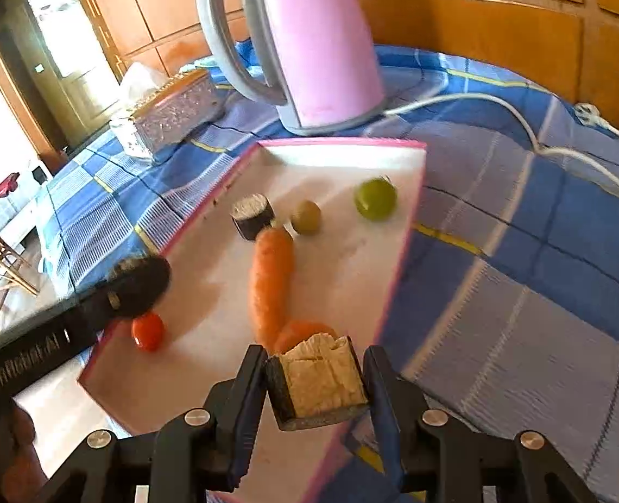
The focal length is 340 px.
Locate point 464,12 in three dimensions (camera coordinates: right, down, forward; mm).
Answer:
(210, -331, 335)

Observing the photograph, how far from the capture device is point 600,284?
17.6 cm

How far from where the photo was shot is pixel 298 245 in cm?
26.4

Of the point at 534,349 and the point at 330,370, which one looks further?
the point at 534,349

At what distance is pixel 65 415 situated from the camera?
2.611 feet

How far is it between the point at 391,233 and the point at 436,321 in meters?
0.080

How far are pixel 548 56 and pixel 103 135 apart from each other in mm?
1011

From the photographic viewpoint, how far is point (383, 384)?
0.300 feet

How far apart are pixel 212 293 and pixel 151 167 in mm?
340

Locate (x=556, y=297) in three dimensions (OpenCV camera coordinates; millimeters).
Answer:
(170, 30, 183)

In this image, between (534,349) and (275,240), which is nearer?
(534,349)

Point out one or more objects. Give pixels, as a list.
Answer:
- orange (303, 331)

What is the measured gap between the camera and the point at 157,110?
0.443 meters

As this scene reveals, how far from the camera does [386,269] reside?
227 mm

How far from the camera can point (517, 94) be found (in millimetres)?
342

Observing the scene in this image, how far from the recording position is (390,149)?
0.285 m

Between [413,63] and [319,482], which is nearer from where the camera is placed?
[319,482]

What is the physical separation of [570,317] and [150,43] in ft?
4.062
